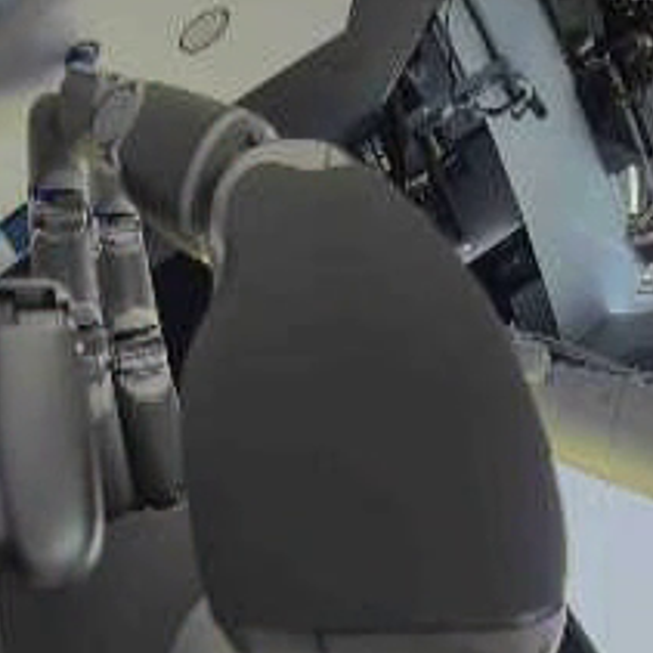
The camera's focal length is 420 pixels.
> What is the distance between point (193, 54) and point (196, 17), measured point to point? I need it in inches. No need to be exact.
1
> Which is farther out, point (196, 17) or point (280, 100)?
point (280, 100)
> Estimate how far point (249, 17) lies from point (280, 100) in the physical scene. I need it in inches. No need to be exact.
6
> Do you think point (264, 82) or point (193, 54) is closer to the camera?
point (193, 54)
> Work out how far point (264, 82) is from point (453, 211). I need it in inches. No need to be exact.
50
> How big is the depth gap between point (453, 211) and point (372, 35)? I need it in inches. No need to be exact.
44
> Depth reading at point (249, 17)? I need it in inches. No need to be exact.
6
